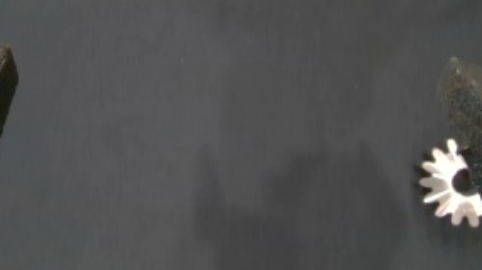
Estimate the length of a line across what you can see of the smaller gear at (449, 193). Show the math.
Real size ≈ 4.2 cm
Endpoints: (432, 153), (461, 220)
Apparent size = √((461 - 432)² + (220 - 153)²) = 73 px
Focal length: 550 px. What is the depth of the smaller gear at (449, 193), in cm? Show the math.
Distance = focal length · real size / apparent size = 550 · 4.2 / 73 = 31.6 cm
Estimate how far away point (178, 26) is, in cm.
39.8
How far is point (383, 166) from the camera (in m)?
0.355
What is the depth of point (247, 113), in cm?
38.0
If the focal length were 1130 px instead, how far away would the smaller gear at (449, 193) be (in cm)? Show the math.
Distance = focal length · real size / apparent size = 1130 · 4.2 / 73 = 65.0 cm
